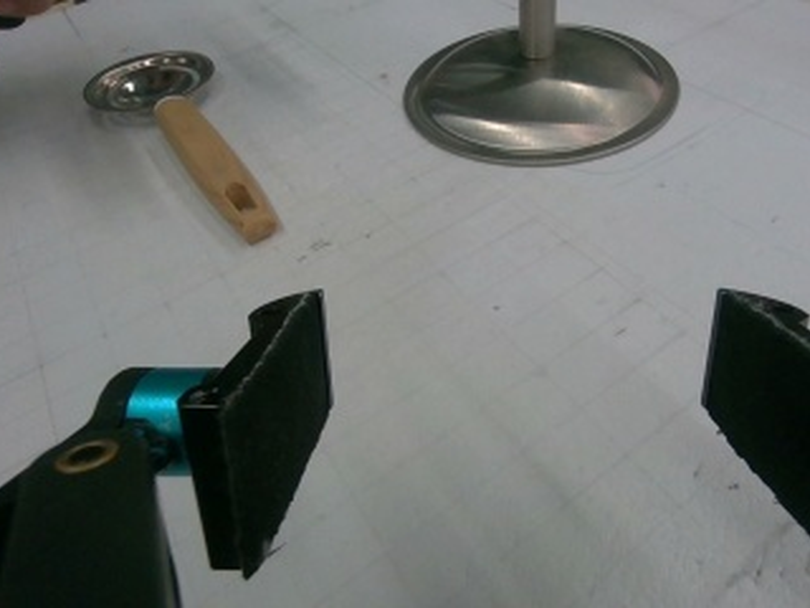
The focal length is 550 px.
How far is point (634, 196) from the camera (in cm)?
23.6
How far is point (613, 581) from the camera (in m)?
0.14
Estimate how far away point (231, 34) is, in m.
0.39
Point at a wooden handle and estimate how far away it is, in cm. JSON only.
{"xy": [226, 183], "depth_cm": 24.5}
